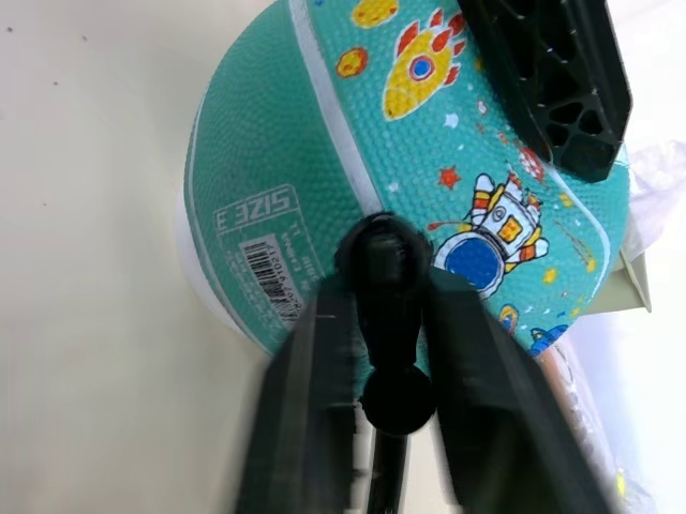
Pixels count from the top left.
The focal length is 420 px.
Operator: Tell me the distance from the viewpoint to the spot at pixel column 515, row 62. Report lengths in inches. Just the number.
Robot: 4
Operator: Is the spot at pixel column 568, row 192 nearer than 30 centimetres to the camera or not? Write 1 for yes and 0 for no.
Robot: 1
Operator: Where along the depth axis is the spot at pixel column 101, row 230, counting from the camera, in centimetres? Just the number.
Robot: 17
